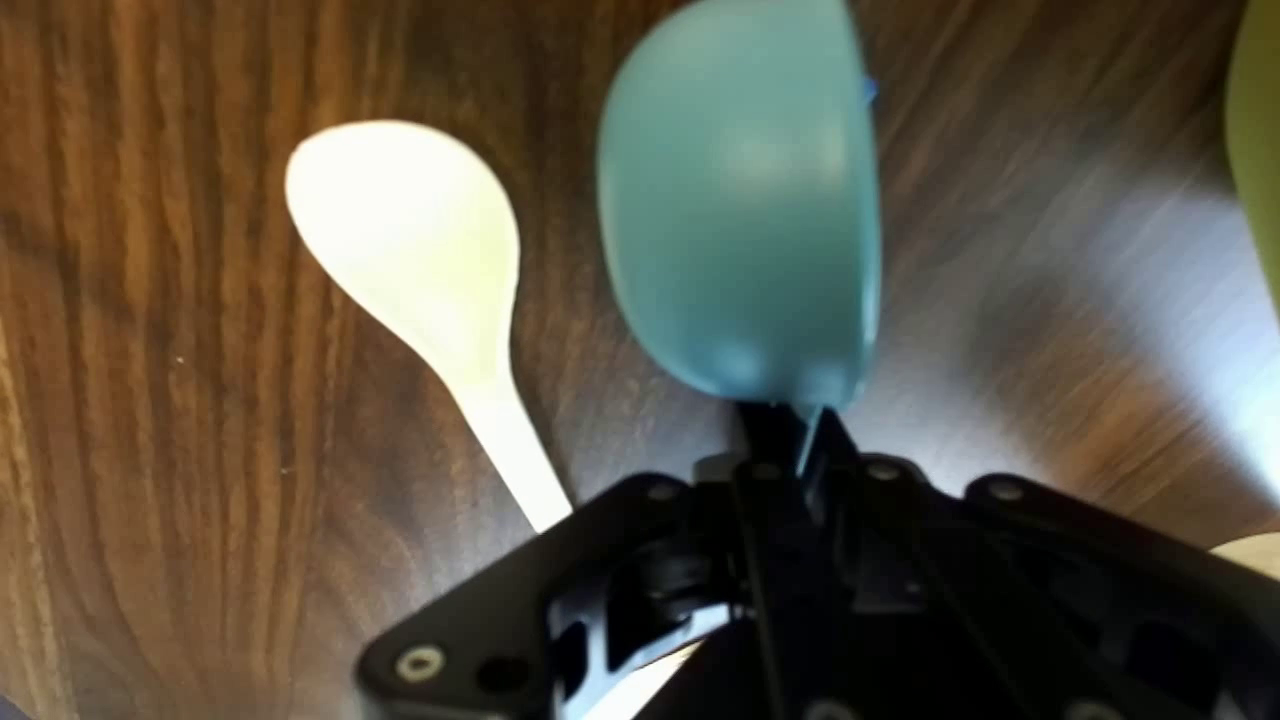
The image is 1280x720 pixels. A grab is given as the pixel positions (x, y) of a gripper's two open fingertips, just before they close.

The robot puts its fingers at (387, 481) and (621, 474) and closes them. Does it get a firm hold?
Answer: No

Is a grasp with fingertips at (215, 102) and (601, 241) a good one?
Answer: Yes

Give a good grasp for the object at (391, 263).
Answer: [[310, 299], [567, 251]]

